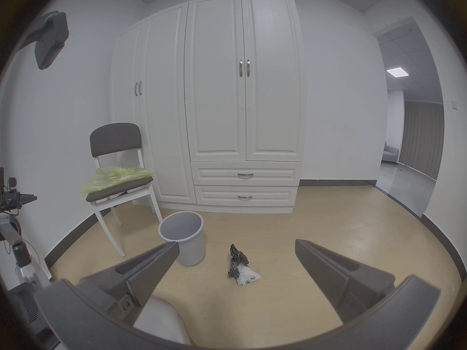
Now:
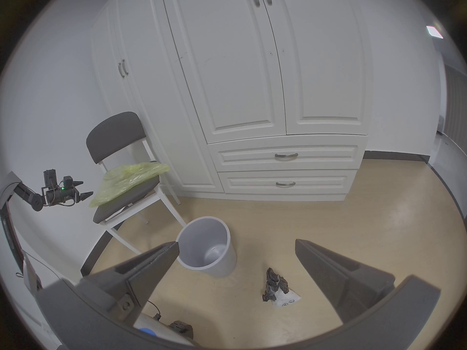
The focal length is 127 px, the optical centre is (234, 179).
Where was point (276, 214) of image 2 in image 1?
[238, 221]
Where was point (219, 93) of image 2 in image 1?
[206, 128]
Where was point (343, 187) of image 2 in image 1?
[289, 200]
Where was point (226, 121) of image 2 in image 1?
[207, 147]
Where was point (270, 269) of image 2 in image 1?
[232, 245]
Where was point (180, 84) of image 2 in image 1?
[181, 116]
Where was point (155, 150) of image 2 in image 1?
[145, 161]
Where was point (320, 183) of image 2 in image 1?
[271, 197]
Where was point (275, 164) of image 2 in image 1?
[237, 181]
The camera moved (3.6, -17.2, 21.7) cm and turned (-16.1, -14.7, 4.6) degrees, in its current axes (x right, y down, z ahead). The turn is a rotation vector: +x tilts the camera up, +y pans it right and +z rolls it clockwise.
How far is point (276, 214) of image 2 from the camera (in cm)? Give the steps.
In image 1: (238, 221)
Lens distortion: small
Without the rotation = (238, 221) rotated by (16.1, 14.7, -4.6) degrees = (273, 183)
Disparity in y = 183 - 214 = -31 px
Pixels from centre = 183 - 179 = 4 px
Depth = (focal length * move down - pixels from centre * move ahead) / disparity = (127 * (-17.2) - 4 * 21.7) / (-31) = (-2184.4 - 86.8) / (-31) = -2271.2 / (-31) = 73.3 cm
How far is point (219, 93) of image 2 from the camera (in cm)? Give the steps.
In image 1: (206, 128)
Lens distortion: too large to triangulate
Depth ~ 47.7 cm
